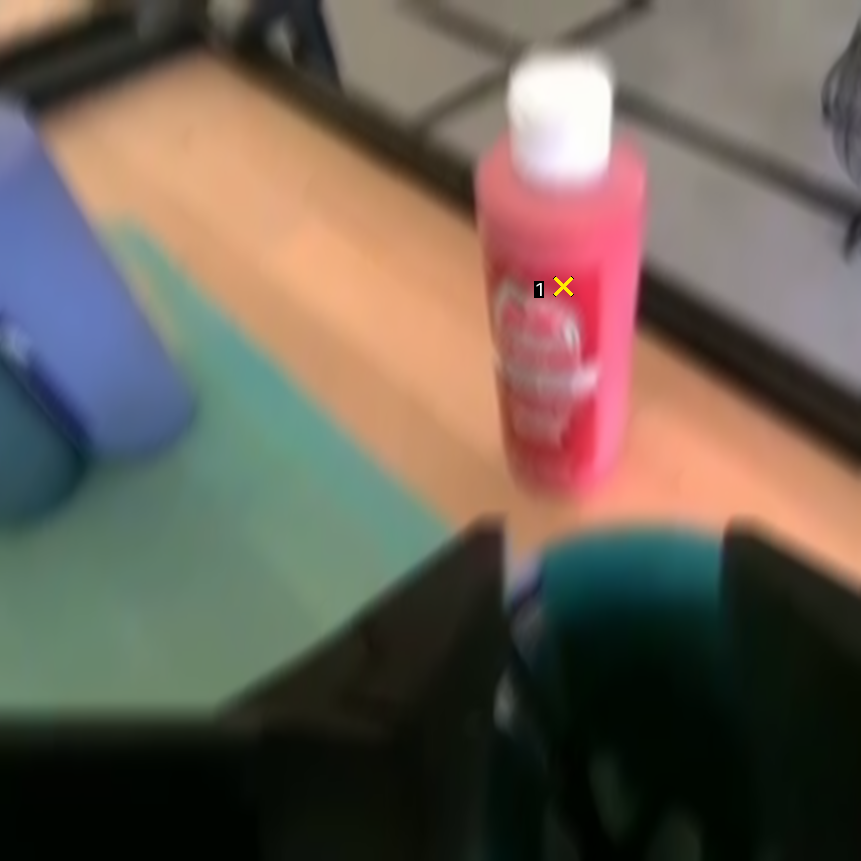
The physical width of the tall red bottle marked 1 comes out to 46 millimeters.
